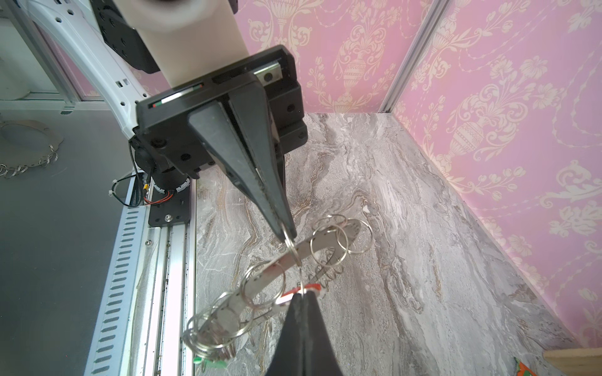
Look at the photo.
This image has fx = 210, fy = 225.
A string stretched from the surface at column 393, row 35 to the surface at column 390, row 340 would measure 79.1 cm.
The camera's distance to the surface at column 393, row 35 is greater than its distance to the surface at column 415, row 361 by 33.4 cm.
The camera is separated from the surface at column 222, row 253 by 40.0 cm.
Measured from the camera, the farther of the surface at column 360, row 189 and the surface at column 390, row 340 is the surface at column 360, row 189.
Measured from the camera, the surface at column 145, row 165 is 38.0 cm away.
